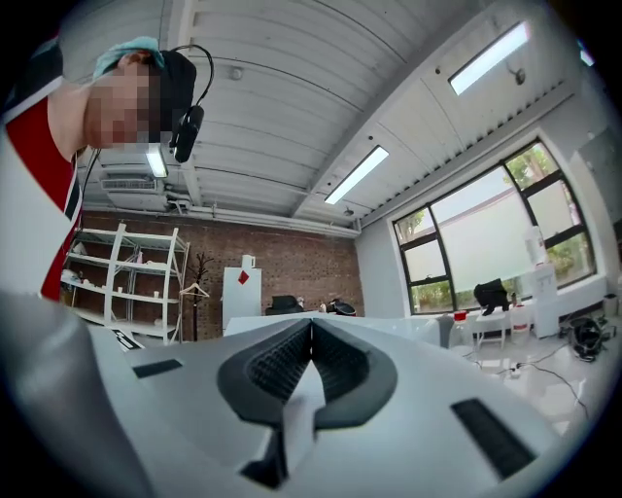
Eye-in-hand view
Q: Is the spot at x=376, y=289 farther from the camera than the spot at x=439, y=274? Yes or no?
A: Yes
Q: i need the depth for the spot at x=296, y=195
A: Approximately 2.57 m
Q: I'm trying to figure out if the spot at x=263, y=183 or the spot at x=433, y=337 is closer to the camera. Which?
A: The spot at x=433, y=337
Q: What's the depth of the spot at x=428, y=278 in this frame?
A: Approximately 2.34 m
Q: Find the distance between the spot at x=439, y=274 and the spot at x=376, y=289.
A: Approximately 1.36 m
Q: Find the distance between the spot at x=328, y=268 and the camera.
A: Approximately 3.21 m
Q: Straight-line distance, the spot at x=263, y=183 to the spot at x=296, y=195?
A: Approximately 0.68 m
